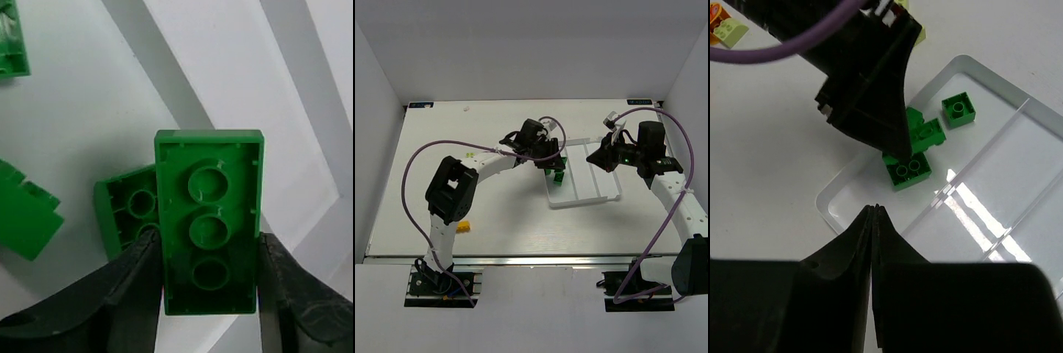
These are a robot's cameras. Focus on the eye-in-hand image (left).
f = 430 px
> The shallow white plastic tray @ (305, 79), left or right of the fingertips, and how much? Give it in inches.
Maybe 2.0 inches right.
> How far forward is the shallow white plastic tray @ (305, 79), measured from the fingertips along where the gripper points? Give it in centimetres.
Looks like 13.2 centimetres.
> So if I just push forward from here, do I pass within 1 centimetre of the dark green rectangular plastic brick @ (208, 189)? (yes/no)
no
